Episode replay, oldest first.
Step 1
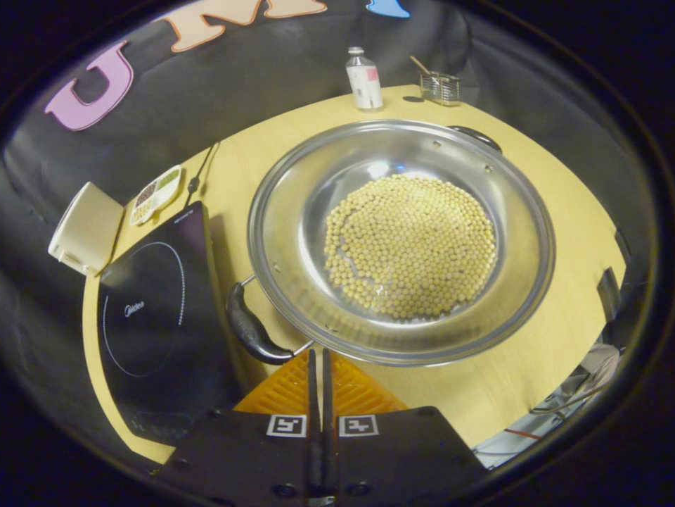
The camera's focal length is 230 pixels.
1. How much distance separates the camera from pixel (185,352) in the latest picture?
155 millimetres
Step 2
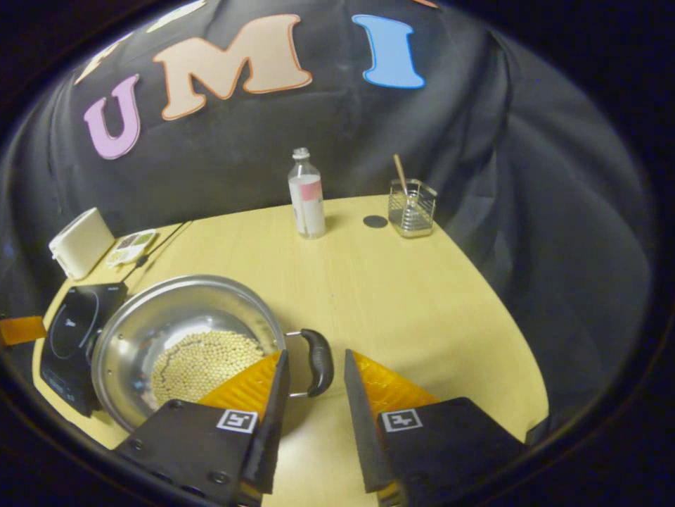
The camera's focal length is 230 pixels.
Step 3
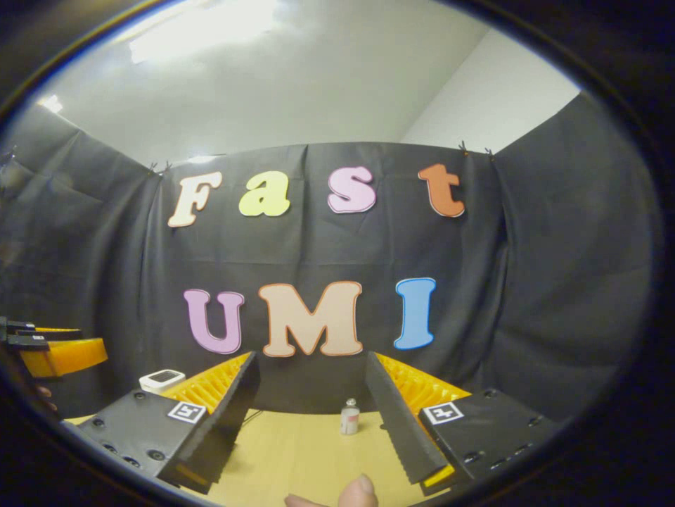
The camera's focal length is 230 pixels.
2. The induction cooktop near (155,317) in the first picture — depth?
178 millimetres
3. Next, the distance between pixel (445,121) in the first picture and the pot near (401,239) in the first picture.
367 millimetres
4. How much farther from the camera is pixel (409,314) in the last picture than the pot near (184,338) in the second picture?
503 millimetres
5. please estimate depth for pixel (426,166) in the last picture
869 millimetres
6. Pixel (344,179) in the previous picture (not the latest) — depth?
558 millimetres
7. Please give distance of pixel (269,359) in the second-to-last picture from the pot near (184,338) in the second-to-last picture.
232 millimetres
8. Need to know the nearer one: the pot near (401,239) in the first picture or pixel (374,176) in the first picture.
the pot near (401,239) in the first picture
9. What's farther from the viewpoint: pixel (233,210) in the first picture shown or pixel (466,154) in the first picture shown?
pixel (233,210) in the first picture shown
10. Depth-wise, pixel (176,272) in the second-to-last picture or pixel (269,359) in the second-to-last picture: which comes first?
pixel (269,359) in the second-to-last picture
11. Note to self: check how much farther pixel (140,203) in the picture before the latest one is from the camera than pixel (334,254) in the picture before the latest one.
70 millimetres
